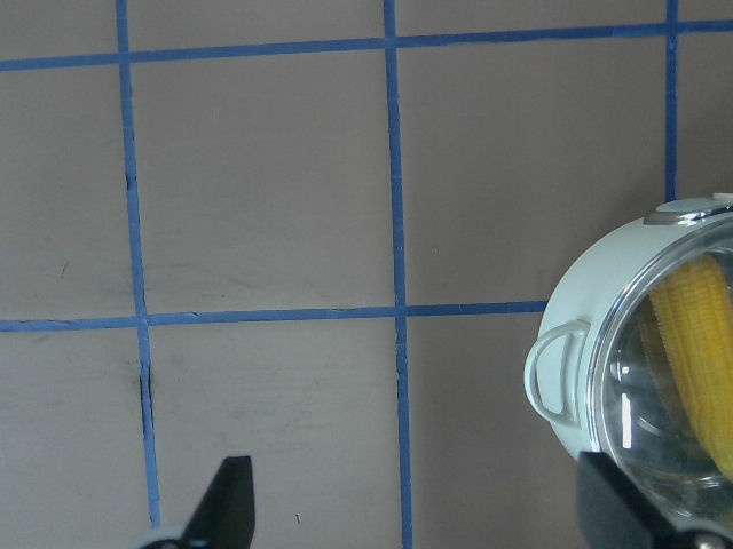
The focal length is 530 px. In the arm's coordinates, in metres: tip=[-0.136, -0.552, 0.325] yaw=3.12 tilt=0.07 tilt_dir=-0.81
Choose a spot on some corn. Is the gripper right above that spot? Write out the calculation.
Corn: at (691, 302)
Going straight down, the gripper lands at: (400, 318)
Error right in the image ≈ 0.208 m
Error up in the image ≈ 0.024 m
Image right, in the arm's axes = (cos(yaw), sin(yaw)) = (cos(3.12), sin(3.12)) = (-1.000, 0.022)
Image up, in the arm's axes = (-sin(yaw), cos(yaw)) = (-0.022, -1.000)
Move = error right × image right + error up × image up = 0.208 × (-1.000, 0.022) + 0.024 × (-0.022, -1.000) = (-0.209, -0.019) m
Goal = tip + move = (-0.136, -0.552) + (-0.209, -0.019) = (-0.345, -0.571) m
Length of the move = √((-0.209)² + (-0.019)²) = 0.210 m
Lined up (within 0.02 m)? 0.210 ≥ 0.02, so no
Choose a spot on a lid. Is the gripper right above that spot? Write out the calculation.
Lid: at (660, 394)
Going straight down, the gripper lands at: (400, 318)
Error right in the image ≈ 0.215 m
Error up in the image ≈ -0.057 m
Image right, in the arm's axes = (cos(yaw), sin(yaw)) = (cos(3.12), sin(3.12)) = (-1.000, 0.022)
Image up, in the arm's axes = (-sin(yaw), cos(yaw)) = (-0.022, -1.000)
Move = error right × image right + error up × image up = 0.215 × (-1.000, 0.022) + (-0.057) × (-0.022, -1.000) = (-0.214, 0.062) m
Goal = tip + move = (-0.136, -0.552) + (-0.214, 0.062) = (-0.350, -0.490) m
Length of the move = √((-0.214)² + 0.062²) = 0.223 m
Lined up (within 0.02 m)? 0.223 ≥ 0.02, so no
